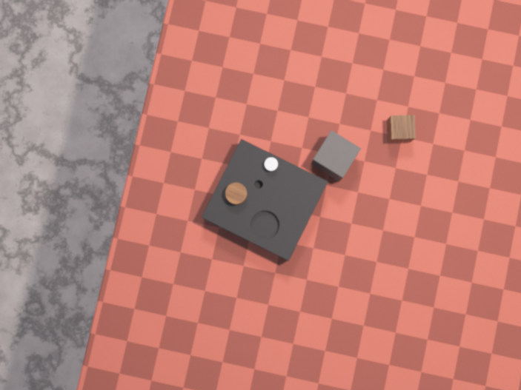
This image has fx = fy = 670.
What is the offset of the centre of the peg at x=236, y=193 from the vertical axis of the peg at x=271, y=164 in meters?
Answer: 0.057 metres
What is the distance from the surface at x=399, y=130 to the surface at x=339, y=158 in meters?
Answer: 0.089 metres
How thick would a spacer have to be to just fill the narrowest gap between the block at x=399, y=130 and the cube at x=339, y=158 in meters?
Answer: 0.043 metres
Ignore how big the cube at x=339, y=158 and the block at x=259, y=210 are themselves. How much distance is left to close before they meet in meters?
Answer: 0.012 metres
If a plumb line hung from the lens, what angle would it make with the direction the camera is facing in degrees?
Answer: 5°
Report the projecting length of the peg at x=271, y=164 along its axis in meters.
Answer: 0.010 metres
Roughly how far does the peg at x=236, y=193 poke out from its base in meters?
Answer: 0.014 metres
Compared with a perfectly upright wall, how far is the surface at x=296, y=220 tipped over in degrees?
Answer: 90°
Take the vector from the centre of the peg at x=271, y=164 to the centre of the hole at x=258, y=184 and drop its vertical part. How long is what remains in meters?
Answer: 0.029 metres
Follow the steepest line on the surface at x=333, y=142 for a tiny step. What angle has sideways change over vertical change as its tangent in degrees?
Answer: 90°
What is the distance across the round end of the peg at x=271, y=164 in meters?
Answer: 0.016 metres
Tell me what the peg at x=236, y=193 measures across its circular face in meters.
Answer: 0.027 metres
